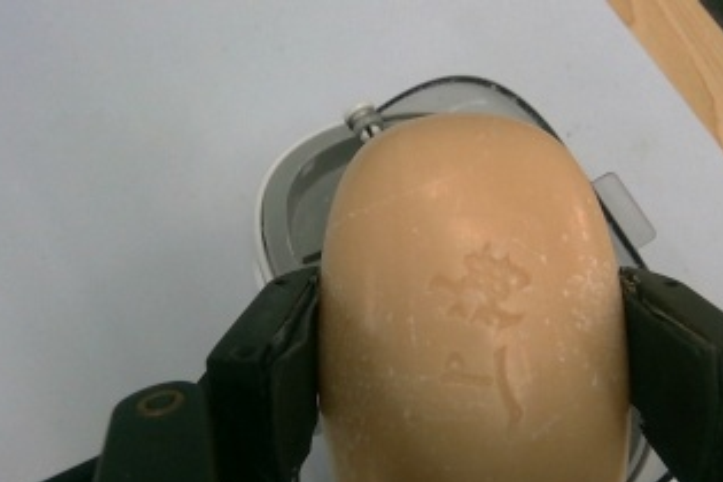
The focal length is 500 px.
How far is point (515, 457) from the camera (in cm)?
7.3
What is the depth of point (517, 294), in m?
0.079
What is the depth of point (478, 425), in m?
0.073
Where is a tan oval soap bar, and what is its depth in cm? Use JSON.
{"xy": [473, 382], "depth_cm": 7.5}
